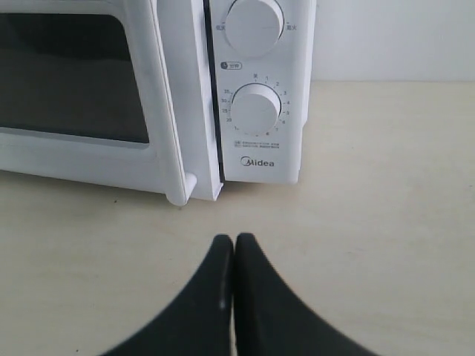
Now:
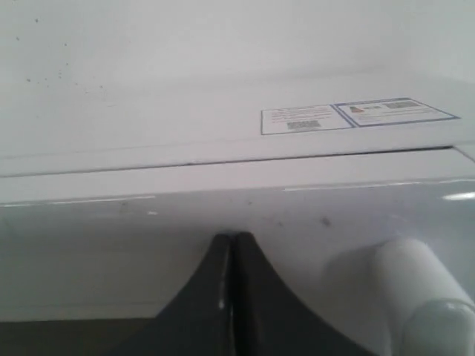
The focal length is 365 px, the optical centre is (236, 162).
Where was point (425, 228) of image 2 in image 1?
out of view
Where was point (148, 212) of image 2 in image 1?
out of view
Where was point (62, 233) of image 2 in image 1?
out of view
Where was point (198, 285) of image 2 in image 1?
on the gripper
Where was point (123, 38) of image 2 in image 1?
out of view
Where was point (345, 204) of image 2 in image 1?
out of view
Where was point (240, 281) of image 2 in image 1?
on the gripper
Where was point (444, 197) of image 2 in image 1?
out of view
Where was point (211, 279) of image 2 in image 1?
on the gripper
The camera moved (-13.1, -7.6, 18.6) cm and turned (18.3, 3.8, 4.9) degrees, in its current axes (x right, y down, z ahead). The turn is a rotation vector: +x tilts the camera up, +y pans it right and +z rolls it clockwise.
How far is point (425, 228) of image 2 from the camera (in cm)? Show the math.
Match in image 1: out of view, so can't triangulate
Depth by eye ~ 11.2 cm
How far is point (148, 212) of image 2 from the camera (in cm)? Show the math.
Match in image 1: out of view, so can't triangulate
Depth by eye ~ 12.1 cm
